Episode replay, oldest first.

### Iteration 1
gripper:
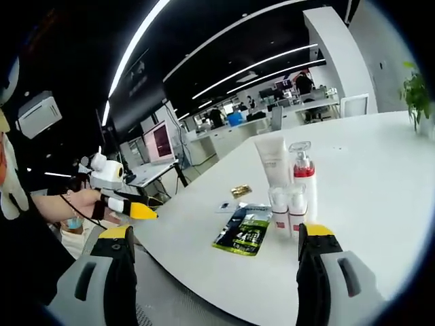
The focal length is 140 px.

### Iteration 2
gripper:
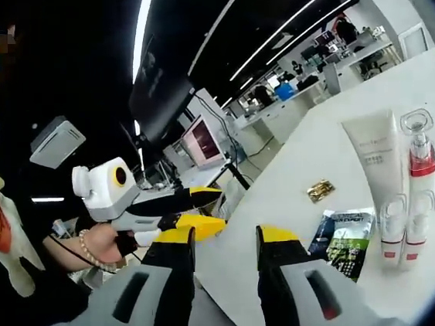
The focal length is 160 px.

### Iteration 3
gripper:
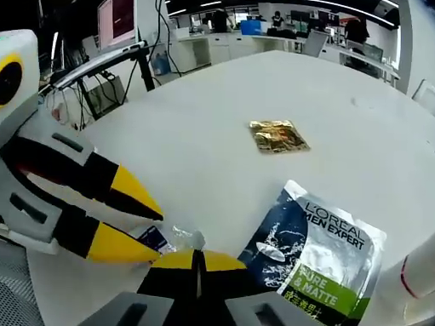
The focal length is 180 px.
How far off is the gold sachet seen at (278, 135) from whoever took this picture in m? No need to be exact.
0.22 metres.
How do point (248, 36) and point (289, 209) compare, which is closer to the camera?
Point (289, 209).
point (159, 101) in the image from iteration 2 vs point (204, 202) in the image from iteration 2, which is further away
Point (159, 101) in the image from iteration 2.
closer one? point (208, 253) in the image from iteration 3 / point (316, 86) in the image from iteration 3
Point (208, 253) in the image from iteration 3.
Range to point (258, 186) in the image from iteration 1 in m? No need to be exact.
0.47 metres.
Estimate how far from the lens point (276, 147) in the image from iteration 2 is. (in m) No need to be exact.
3.20 metres.
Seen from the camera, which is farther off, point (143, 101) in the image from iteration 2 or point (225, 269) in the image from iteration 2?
Point (143, 101) in the image from iteration 2.
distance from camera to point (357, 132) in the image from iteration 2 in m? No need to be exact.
0.11 metres.
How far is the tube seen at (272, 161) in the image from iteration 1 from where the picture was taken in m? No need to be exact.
0.24 metres.
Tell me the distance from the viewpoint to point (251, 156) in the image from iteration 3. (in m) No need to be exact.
0.20 metres.
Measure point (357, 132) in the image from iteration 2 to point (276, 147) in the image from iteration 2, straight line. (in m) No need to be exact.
3.28 metres.
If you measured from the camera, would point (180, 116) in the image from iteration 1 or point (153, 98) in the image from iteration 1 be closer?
Point (153, 98) in the image from iteration 1.
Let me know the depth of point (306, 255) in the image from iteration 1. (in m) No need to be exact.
0.06 metres.
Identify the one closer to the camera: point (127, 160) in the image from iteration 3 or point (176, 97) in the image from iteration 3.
Point (127, 160) in the image from iteration 3.
